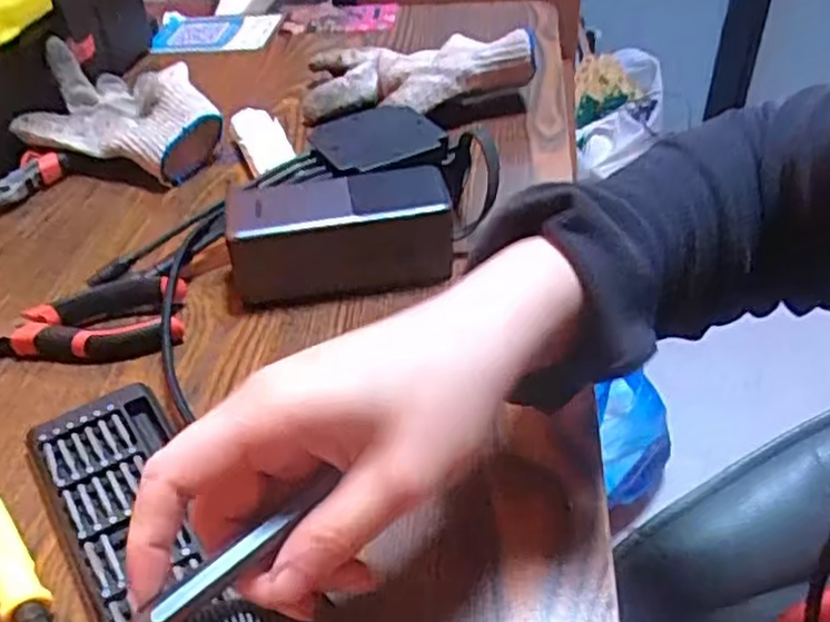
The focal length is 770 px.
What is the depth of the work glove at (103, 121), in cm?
59.3
